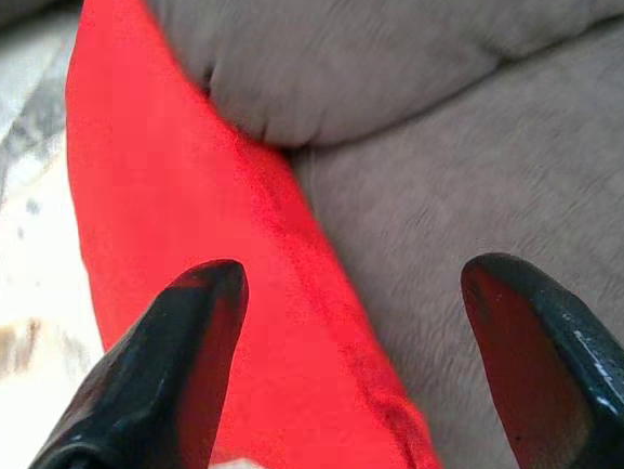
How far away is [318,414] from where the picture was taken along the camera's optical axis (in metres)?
0.205

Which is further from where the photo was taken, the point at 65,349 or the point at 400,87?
the point at 65,349

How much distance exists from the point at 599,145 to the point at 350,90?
0.138 m

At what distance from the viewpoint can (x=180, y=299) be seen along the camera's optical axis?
0.249ft

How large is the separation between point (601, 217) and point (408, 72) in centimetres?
12.7

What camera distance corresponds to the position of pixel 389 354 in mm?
226

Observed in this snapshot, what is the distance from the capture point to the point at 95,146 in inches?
12.17

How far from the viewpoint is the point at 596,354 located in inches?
2.44

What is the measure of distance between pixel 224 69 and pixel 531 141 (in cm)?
17.1

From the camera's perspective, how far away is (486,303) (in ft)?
0.303

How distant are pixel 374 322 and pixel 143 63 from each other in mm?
208

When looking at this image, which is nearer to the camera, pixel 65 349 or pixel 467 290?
pixel 467 290

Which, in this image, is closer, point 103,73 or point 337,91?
point 337,91

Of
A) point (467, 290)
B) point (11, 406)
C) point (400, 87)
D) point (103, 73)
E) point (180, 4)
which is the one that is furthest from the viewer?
point (11, 406)

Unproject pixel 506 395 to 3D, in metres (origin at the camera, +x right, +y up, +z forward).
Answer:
(0.038, -0.032, 0.083)

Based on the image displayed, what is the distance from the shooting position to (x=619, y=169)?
225 millimetres

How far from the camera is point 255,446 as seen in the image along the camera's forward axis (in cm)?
21.6

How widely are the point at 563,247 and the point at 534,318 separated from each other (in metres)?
0.175

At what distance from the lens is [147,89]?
262mm

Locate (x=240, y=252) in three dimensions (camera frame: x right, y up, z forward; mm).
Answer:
(-38, -10, 231)

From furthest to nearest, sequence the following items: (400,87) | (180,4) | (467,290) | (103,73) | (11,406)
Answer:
(11,406) → (103,73) → (400,87) → (180,4) → (467,290)

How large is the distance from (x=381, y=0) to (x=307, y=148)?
9.5 cm

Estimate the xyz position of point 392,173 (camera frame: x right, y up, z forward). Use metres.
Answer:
(0.047, 0.035, 0.252)
